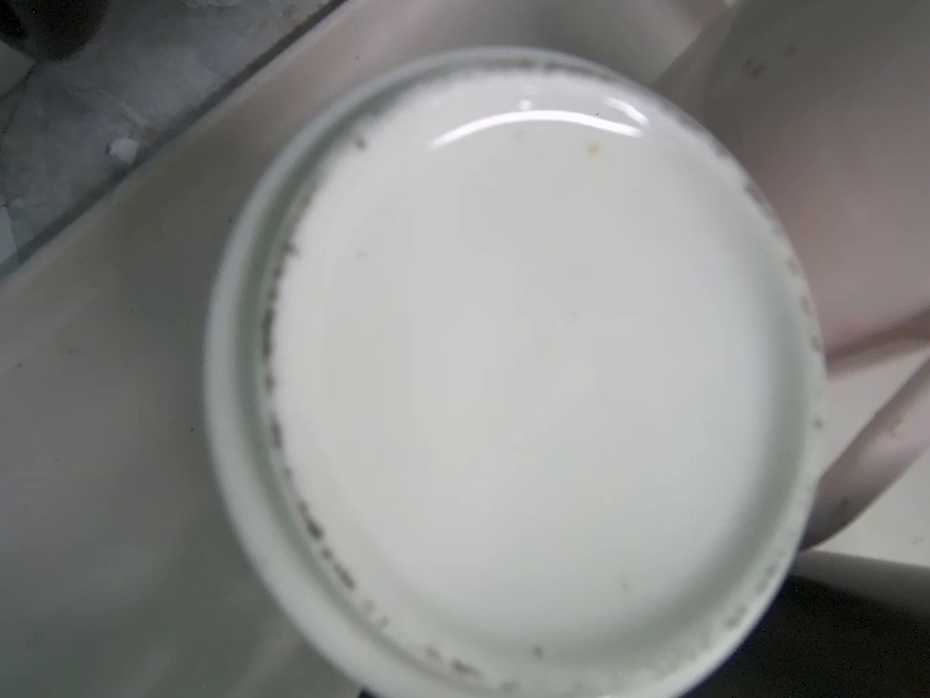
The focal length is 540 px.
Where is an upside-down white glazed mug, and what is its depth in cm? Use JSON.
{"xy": [521, 405], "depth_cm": 6.0}
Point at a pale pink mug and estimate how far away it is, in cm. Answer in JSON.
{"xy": [898, 196], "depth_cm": 7.5}
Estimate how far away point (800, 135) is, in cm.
8.3
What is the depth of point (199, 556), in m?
0.126
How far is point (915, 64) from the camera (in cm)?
7.0
